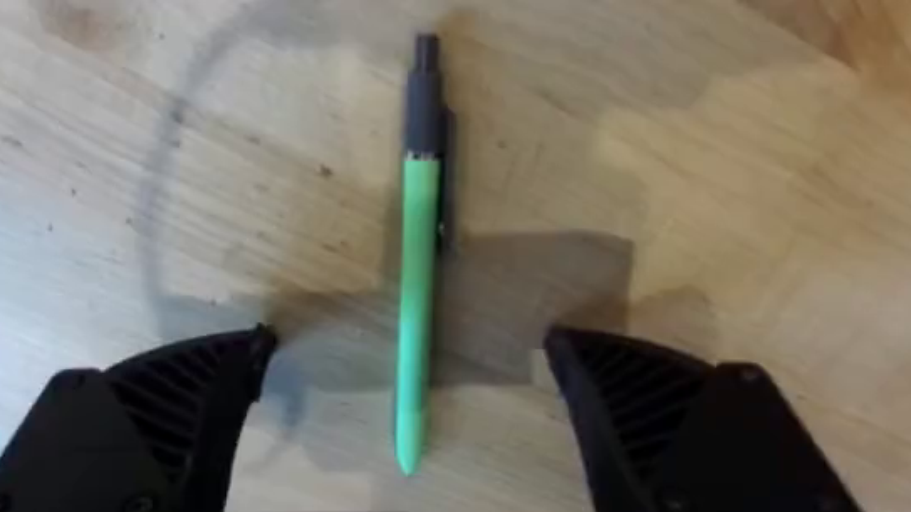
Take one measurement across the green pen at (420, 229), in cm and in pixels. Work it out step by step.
Real span ≈ 14.0 cm
Opposite edges: (410, 474), (429, 35)
Apparent span = sqrt((429 - 410)^2 + (474 - 35)^2) = 439 px
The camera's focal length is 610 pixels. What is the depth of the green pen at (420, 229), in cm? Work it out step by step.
Depth = focal length * real span / apparent span = 610 * 14.0 / 439 = 19.5 cm
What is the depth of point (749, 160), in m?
0.186
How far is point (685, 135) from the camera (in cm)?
18.3
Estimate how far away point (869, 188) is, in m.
0.190
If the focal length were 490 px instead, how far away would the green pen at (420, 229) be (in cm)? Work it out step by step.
Depth = focal length * real span / apparent span = 490 * 14.0 / 439 = 15.6 cm
